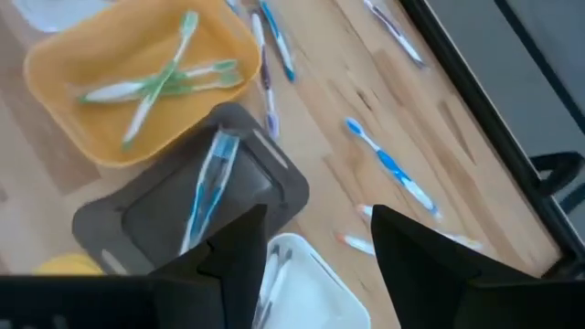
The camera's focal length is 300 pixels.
(1) I need the approach-axis distance from the fingertips to the blue-bristled toothbrush at x=214, y=173. I need it in cm. Use a full sentence.
Solution: The fingertips would draw even with the blue-bristled toothbrush at x=214, y=173 after a forward move of 22.9 cm.
(2) Do I correct left or right to get aligned with the blue-bristled toothbrush at x=214, y=173? Use a full sentence.
Solution: The blue-bristled toothbrush at x=214, y=173 lies to the gripper's left.
